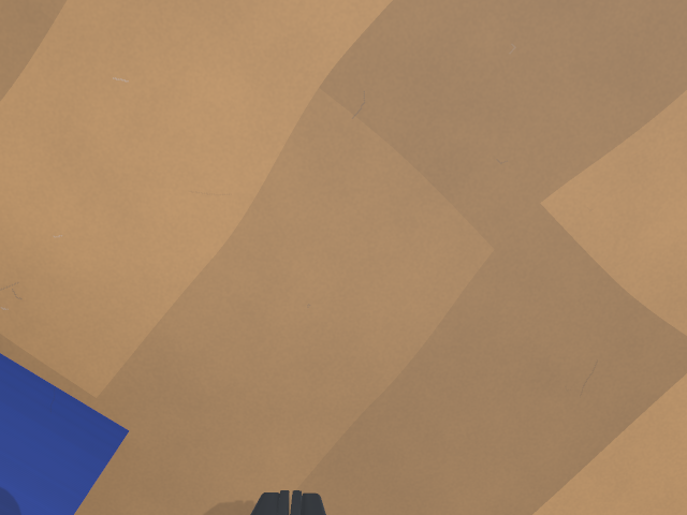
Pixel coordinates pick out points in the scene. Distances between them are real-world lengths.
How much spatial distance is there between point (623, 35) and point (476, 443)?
0.093 m

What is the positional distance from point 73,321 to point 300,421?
5.5 centimetres

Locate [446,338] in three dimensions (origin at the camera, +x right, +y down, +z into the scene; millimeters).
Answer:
(23, 18, 122)

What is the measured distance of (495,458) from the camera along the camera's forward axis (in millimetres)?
129

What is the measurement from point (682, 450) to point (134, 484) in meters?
0.130

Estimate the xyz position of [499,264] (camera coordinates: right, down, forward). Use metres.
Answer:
(0.034, 0.002, 0.118)

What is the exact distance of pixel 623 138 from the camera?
11.3 centimetres

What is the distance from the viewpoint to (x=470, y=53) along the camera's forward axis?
10.8 centimetres

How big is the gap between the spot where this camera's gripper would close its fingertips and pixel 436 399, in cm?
3.9

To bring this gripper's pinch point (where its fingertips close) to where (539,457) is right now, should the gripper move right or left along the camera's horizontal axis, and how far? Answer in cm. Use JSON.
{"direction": "right", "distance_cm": 5.8}

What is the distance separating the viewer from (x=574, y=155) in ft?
0.372

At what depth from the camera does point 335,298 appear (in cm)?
11.9

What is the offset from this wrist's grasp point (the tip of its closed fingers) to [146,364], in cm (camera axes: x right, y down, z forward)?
(-3.3, -2.8, 0.8)

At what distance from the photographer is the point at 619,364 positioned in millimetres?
125

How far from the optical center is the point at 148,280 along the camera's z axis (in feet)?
0.384

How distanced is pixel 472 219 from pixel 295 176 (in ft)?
0.127

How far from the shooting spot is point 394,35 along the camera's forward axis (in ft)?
0.351

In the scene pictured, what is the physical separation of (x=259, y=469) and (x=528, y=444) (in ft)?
0.210

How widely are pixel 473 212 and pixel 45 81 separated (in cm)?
9.1

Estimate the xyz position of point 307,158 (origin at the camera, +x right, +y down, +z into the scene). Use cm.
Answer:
(-0.7, -2.1, 11.2)

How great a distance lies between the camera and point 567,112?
4.38 inches
